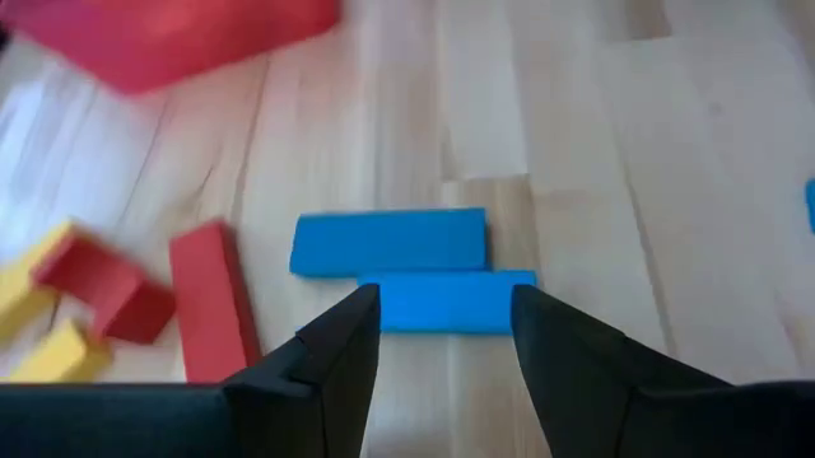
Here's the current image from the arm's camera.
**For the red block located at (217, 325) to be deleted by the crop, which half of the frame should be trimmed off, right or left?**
left

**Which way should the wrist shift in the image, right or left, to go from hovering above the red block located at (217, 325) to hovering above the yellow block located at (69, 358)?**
left

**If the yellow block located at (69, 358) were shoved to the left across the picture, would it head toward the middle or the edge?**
the edge

